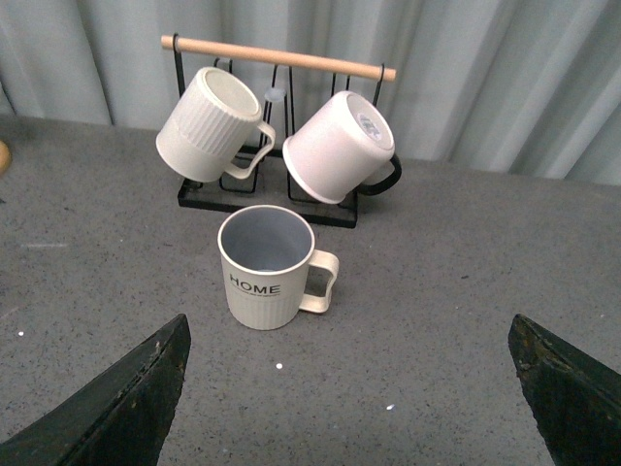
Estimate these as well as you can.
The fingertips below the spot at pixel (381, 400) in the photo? no
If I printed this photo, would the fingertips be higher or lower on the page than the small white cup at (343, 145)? lower
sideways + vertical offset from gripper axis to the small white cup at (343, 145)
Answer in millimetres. 23 millimetres to the right and 41 millimetres down
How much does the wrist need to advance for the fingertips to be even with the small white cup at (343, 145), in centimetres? 29.6 centimetres
